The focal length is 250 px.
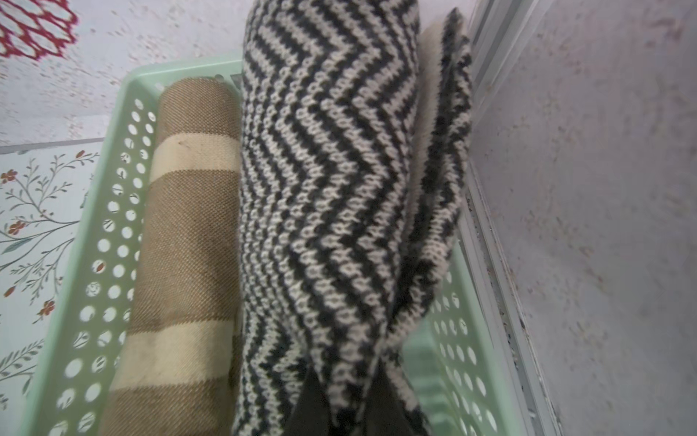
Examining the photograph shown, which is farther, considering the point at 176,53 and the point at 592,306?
the point at 176,53

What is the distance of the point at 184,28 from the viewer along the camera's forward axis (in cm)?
24.0

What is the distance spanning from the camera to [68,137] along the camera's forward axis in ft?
1.02

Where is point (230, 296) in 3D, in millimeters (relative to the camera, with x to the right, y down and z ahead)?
(-85, 52, 177)

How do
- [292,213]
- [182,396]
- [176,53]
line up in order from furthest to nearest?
[176,53]
[182,396]
[292,213]

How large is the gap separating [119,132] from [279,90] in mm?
212

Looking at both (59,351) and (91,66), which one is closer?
(59,351)

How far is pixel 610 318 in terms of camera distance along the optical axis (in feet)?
0.58

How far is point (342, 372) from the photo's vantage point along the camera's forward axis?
0.06m

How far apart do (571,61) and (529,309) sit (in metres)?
0.21

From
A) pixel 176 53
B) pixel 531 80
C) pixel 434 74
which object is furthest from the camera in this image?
pixel 176 53

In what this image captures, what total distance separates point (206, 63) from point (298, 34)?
0.21m

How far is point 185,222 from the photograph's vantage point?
0.605 feet

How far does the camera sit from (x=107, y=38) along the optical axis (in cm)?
24.1

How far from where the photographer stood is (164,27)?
9.35 inches

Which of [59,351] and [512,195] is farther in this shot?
[512,195]

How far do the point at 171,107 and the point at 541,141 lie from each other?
33.5cm

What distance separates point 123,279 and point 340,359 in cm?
21.6

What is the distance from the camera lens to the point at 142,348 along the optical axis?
0.16m

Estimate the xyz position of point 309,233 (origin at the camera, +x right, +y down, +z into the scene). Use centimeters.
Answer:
(-1.1, 0.4, 7.1)

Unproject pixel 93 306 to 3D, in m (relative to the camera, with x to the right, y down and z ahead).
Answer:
(-0.173, 0.056, 0.166)

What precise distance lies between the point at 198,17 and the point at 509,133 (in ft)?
1.09

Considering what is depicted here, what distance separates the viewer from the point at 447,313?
0.568 ft
